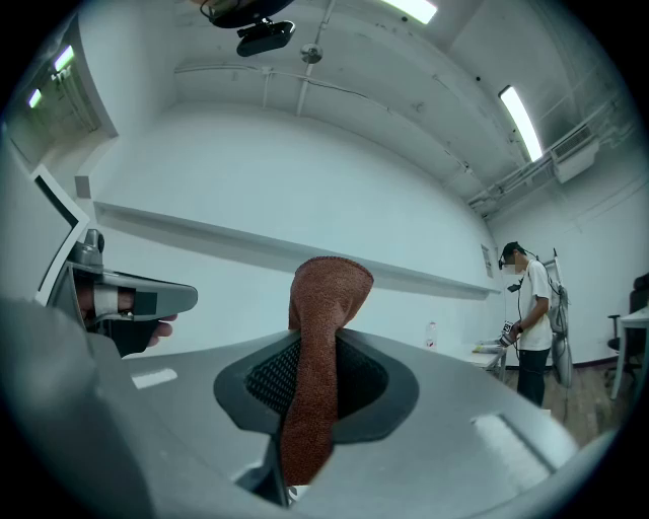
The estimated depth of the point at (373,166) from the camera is 1.414 m.
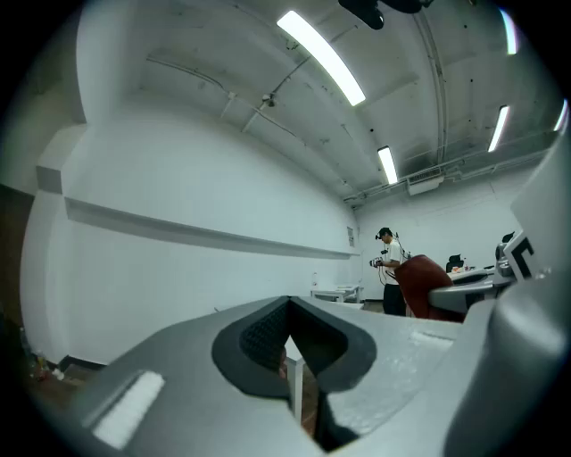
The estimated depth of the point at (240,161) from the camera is 1.599 m.
